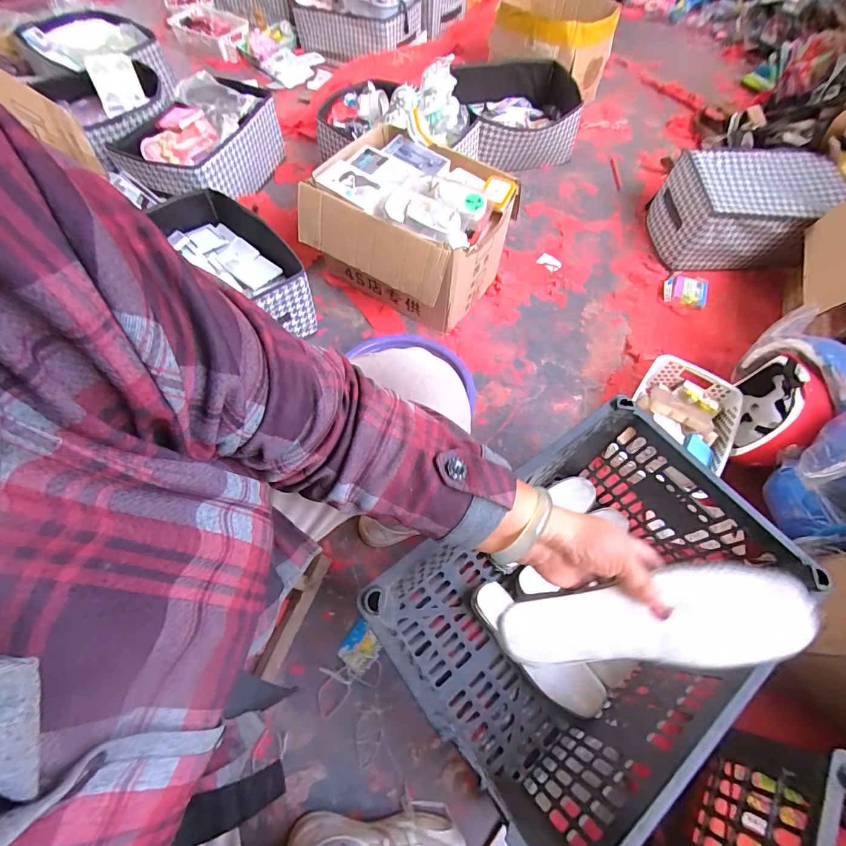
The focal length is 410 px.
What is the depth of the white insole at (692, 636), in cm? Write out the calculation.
Opposite edges: (499, 618), (820, 618)
Physical size ≈ 27.0 cm
Size in the image = 820 - 499 = 321 px
Distance = focal length · physical size / size in the image = 410 · 27.0 / 321 = 34.5 cm
